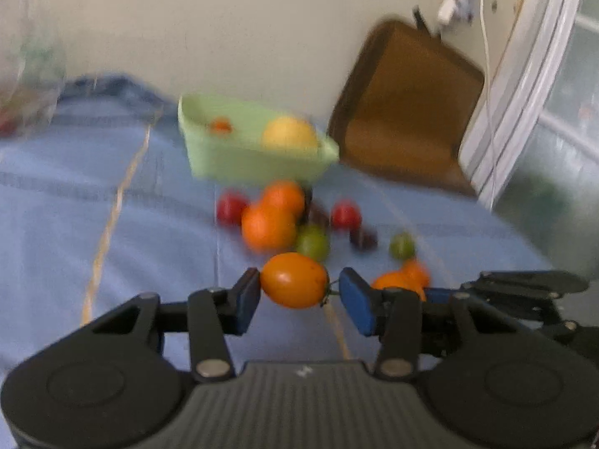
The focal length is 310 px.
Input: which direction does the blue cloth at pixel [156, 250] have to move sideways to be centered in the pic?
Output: Right
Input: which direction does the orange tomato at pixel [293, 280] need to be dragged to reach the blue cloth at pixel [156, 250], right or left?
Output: Left
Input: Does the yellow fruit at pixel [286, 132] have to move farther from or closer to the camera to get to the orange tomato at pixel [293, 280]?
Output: Closer
